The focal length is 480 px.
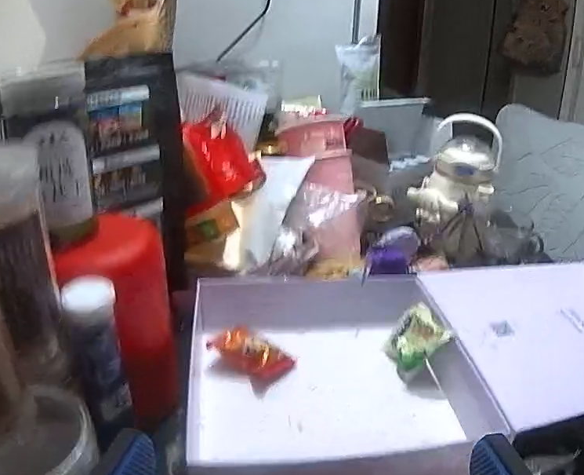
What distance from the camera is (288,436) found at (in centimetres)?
35.3

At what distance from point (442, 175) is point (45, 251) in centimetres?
52.2

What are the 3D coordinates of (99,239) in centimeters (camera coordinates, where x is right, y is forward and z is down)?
(-13.4, 31.8, -0.1)

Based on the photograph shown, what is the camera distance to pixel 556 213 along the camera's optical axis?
757mm

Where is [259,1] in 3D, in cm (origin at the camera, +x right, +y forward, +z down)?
(-7.6, 99.4, -53.6)

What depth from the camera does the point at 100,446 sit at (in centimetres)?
29.7

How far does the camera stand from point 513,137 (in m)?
0.92

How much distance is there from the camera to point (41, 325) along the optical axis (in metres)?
0.24

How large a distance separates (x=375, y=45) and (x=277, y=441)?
70.5 centimetres

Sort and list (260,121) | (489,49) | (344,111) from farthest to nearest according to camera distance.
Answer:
(489,49), (344,111), (260,121)

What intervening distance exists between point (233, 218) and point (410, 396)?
0.782 ft

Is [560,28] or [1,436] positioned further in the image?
[560,28]

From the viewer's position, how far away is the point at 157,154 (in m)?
0.41

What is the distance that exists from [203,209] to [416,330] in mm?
232

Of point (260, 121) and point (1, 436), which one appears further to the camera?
point (260, 121)

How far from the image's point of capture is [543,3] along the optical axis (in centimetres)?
193.9

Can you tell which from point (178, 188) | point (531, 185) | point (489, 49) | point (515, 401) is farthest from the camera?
point (489, 49)

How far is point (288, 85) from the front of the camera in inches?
42.62

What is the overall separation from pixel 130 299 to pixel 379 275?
0.27 metres

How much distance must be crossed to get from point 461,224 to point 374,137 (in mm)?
198

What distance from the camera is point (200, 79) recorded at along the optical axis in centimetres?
62.0

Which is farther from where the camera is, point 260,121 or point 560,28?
point 560,28

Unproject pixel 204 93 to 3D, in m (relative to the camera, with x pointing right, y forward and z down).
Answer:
(-0.117, 0.623, -0.195)
